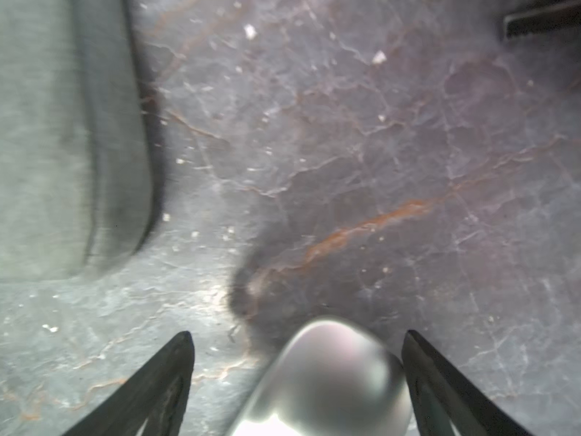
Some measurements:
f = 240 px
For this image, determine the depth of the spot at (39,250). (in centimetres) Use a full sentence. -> From the viewpoint of this photo, the spot at (39,250) is 9.5cm away.
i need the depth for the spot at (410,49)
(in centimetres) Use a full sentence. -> The spot at (410,49) lies at roughly 9.2cm from the camera.
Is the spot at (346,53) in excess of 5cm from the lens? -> Yes.
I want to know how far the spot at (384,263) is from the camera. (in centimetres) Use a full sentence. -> The depth of the spot at (384,263) is 10.3cm.
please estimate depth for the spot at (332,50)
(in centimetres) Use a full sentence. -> Along the camera's viewing axis, the spot at (332,50) is 9.7cm out.
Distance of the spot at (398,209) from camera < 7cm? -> No.
